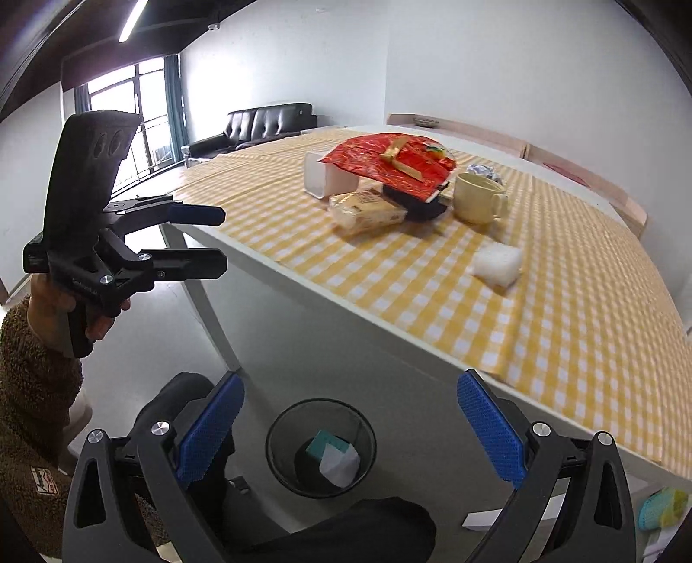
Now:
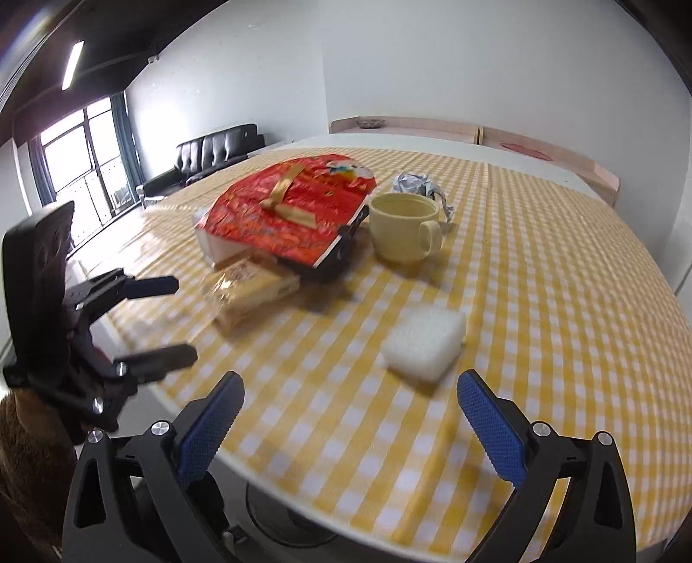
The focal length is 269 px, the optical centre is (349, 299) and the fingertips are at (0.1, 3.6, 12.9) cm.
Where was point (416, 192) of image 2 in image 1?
[486, 177]
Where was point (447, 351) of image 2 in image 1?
[512, 272]
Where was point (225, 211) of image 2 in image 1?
[348, 154]
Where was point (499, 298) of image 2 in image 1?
[540, 258]
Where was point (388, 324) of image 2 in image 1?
[470, 252]
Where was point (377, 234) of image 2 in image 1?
[461, 197]
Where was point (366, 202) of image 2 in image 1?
[451, 176]
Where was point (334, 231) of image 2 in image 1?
[434, 186]
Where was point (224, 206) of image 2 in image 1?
[346, 151]
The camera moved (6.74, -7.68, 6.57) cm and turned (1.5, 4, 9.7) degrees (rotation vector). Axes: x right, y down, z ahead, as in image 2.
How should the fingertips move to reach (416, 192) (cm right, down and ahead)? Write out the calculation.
Match in image 1: (486, 177)
Lens distortion: too large to triangulate
Estimated depth ~ 27.8 cm
Right of the camera ~ 7.5 cm
Down from the camera ~ -11.9 cm
Offset = (right, down, depth) - fingertips = (7.5, -11.9, 27.8) - (0.1, 3.6, 12.9) = (7.4, -15.5, 14.9) cm
Is that point where the fingertips would close? no
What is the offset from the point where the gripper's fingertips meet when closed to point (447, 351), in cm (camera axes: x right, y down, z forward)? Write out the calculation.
Match in image 1: (512, 272)
Lens distortion: too large to triangulate
Estimated depth ~ 15.5 cm
Right of the camera ~ 6.0 cm
Down from the camera ~ 3.2 cm
Offset = (right, down, depth) - fingertips = (6.0, 3.2, 15.5) - (0.1, 3.6, 12.9) = (5.9, -0.4, 2.6) cm
Is that point where the fingertips would close? no
